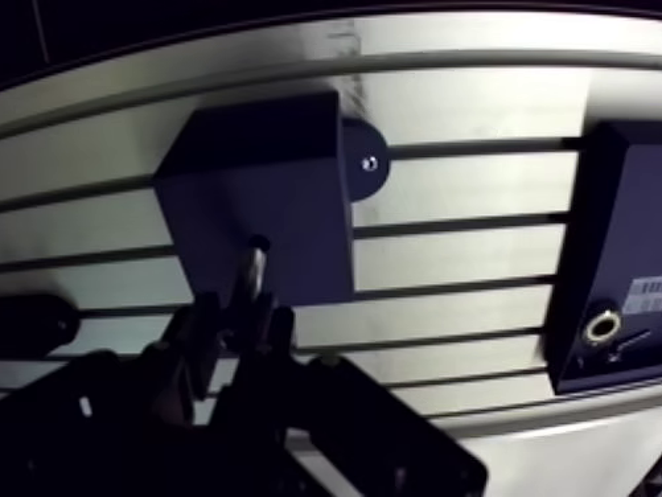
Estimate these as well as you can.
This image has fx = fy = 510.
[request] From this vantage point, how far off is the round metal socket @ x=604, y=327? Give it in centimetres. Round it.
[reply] That's 33 centimetres.
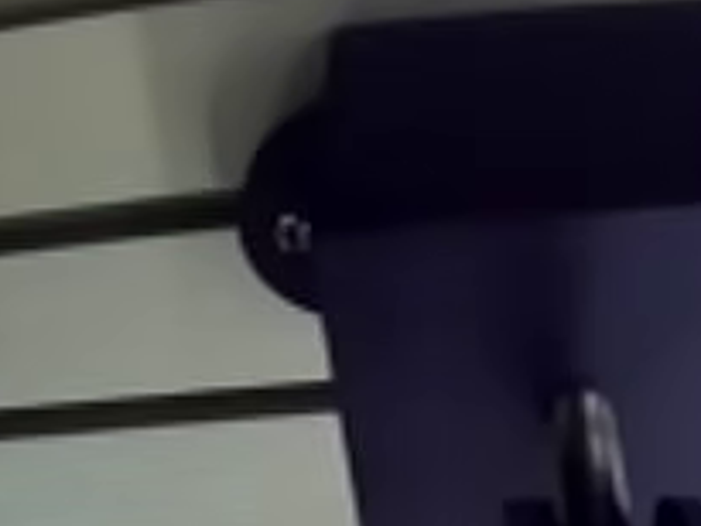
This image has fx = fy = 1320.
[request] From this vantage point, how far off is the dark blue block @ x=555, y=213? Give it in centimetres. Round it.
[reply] That's 18 centimetres.
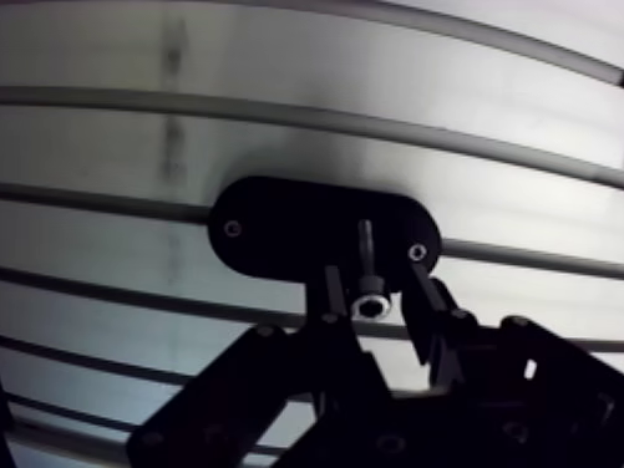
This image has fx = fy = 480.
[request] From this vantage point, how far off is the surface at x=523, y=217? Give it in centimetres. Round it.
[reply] That's 22 centimetres.
